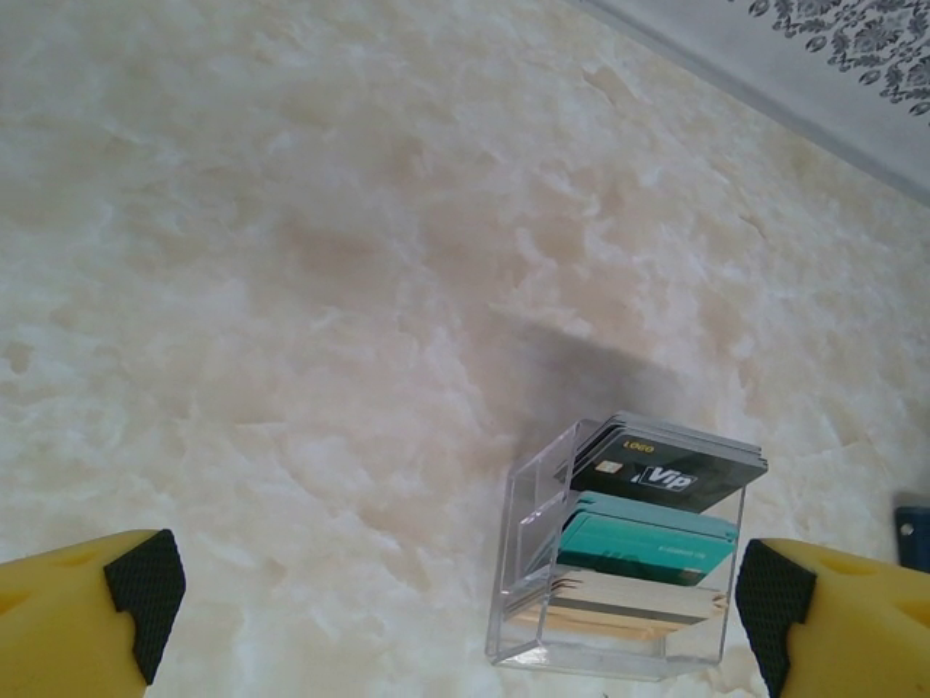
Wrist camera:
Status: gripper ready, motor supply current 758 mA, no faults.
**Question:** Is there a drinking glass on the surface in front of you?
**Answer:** No, there is no drinking glass in view.

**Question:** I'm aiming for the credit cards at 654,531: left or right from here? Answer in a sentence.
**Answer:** I'm going with right.

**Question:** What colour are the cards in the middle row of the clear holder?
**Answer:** Teal green

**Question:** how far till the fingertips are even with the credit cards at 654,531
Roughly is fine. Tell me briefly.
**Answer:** Looks like 5 in.

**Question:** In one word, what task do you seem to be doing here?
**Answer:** Organizing

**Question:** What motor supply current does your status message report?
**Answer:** 758 mA

